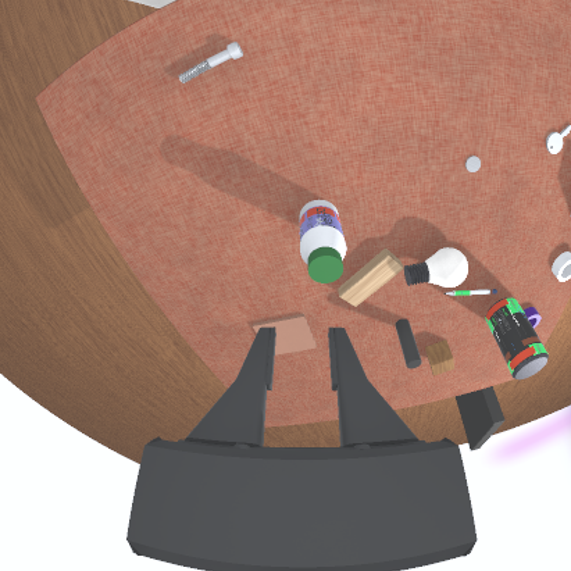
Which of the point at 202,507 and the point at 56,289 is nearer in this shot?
the point at 202,507

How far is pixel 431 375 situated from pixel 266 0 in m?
0.649

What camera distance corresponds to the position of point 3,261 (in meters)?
1.346

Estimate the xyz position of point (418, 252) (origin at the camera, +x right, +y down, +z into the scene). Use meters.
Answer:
(0.165, -0.043, 0.342)

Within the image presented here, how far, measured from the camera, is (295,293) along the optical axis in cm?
39.5

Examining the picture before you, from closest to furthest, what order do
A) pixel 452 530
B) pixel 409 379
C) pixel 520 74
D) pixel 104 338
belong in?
pixel 452 530 → pixel 520 74 → pixel 409 379 → pixel 104 338

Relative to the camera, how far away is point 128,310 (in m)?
1.601

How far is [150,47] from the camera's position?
194mm

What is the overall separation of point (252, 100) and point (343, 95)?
3.27 inches

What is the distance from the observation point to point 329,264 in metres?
0.245

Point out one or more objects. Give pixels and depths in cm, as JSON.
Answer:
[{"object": "bolt", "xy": [213, 61], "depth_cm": 20.0}, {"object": "pen", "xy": [471, 292], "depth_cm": 37.6}, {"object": "bottle", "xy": [321, 241], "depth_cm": 25.2}, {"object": "bulb", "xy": [439, 268], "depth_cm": 31.1}, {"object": "cylinder", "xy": [407, 343], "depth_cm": 38.9}, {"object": "coin", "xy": [473, 164], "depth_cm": 25.8}]

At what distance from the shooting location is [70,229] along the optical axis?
1.223 m

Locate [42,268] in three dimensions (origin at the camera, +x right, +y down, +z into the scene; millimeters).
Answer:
(-1477, -117, 1389)

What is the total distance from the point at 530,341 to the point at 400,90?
36.9 cm

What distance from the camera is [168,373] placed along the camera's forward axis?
204.9 cm

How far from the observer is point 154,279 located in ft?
1.258

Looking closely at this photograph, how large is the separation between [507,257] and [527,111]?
20.8 cm

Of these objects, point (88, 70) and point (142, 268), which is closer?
point (88, 70)
